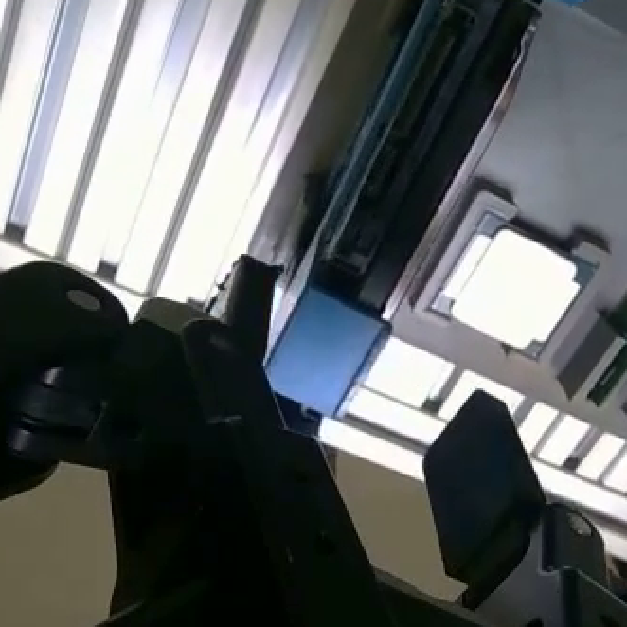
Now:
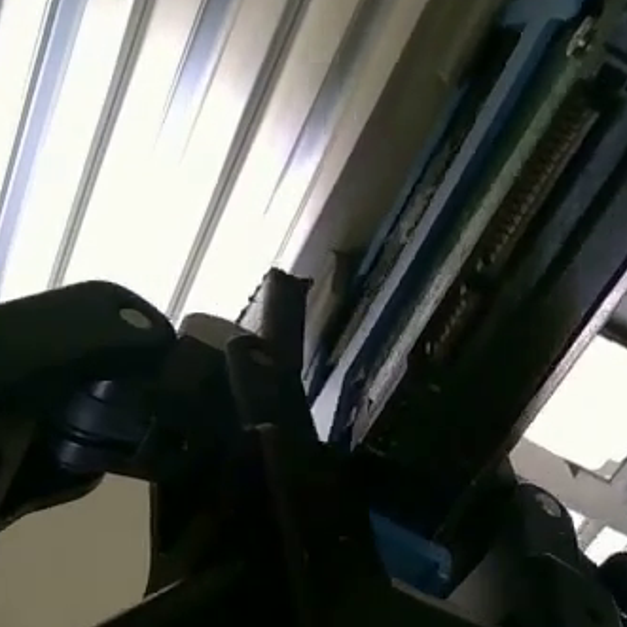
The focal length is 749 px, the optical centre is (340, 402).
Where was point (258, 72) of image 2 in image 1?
[232, 40]
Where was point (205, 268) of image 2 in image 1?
[198, 197]
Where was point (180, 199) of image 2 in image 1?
[176, 141]
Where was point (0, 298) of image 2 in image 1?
[29, 231]
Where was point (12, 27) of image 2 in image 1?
[34, 3]
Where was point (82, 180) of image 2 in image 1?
[94, 128]
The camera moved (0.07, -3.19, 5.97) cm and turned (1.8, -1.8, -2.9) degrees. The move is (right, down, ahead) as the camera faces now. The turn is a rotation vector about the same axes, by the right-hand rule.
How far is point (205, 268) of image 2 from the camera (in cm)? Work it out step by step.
In image 1: (198, 197)
Lens distortion: small
Without the rotation = (198, 197) rotated by (-1.8, 1.8, 2.9) degrees = (233, 217)
Shift in y = 217 - 268 = -51 px
Pixels from centre = 217 - 402 = -185 px
Depth = (focal length · move down - pixels from centre · move ahead) / shift = (749 · (-3.19) - (-185) · 5.97) / (-51) = (-2389.31 - (-1104.45)) / (-51) = -1284.86 / (-51) = 25.2 cm
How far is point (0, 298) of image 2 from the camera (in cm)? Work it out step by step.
In image 1: (29, 231)
Lens distortion: small
Without the rotation = (29, 231) rotated by (-1.8, 1.8, 2.9) degrees = (66, 243)
Shift in x = 66 - 0 = 66 px
Pixels from centre = 66 - 340 = -274 px
Depth = (focal length · move right - pixels from centre · move ahead) / shift = (749 · 0.07 - (-274) · 5.97) / 66 = (52.43 - (-1635.78)) / 66 = 1688.21 / 66 = 25.6 cm
